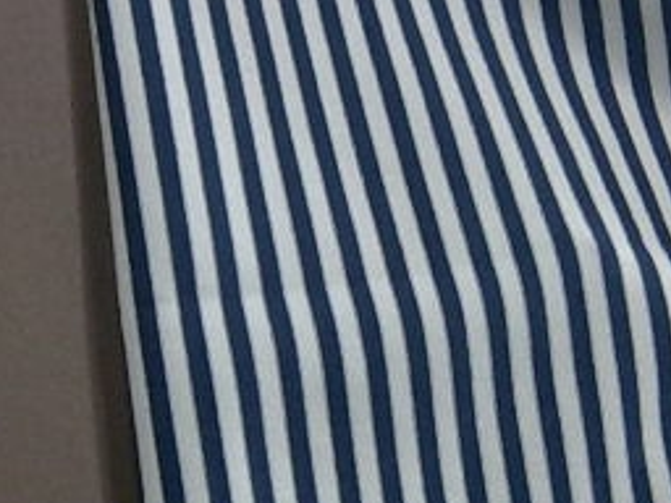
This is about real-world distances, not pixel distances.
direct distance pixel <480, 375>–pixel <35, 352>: 0.07 metres
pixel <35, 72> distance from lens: 0.18 metres
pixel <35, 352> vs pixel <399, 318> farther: pixel <399, 318>
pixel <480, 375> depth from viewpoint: 0.20 metres
